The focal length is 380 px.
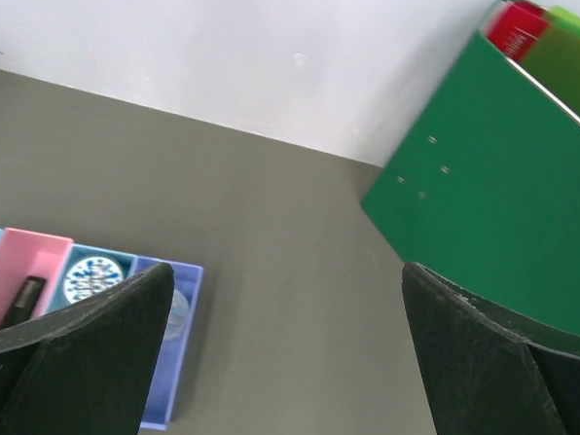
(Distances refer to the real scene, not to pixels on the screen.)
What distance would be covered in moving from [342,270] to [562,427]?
478mm

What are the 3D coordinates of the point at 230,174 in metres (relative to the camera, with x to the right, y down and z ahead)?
(-0.090, -0.064, 0.576)

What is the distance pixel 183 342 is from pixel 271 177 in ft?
0.910

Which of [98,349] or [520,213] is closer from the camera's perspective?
[98,349]

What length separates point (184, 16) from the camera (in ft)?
1.466

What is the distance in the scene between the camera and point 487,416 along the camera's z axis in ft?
0.276

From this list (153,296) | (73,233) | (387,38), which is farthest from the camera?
(73,233)

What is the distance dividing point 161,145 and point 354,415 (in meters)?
0.461

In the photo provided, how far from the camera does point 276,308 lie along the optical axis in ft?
1.648

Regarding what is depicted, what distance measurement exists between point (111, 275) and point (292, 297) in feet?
0.734

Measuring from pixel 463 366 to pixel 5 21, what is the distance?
0.666 meters

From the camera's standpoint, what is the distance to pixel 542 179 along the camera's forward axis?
0.311m

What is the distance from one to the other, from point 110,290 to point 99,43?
0.516 metres

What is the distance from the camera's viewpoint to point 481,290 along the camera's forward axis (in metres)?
0.437

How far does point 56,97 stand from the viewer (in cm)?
58.9

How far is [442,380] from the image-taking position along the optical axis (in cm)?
10.9

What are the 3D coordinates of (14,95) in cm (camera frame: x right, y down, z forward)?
(-41.9, -18.5, 58.0)

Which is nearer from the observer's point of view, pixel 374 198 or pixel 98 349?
pixel 98 349

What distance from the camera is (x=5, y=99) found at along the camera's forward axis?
574mm

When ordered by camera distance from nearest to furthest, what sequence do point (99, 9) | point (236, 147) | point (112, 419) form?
point (112, 419) < point (99, 9) < point (236, 147)

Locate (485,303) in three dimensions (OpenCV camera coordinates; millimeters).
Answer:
(52, 23, 101)

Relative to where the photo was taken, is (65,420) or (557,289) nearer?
(65,420)

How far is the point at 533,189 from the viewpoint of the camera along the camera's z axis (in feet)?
1.056
